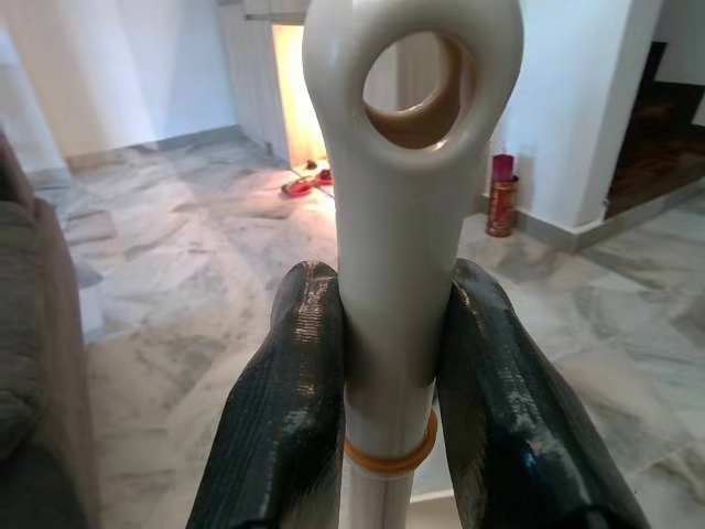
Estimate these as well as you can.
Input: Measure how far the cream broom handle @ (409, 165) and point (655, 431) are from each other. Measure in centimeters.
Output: 116.1 cm
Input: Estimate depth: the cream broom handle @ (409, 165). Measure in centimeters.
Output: 6.2 cm
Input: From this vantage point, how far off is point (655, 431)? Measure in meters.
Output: 0.962 m
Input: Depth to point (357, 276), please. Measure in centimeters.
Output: 7.5 cm
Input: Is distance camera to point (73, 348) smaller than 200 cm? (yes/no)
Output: yes
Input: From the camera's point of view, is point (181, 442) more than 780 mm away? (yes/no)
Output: yes
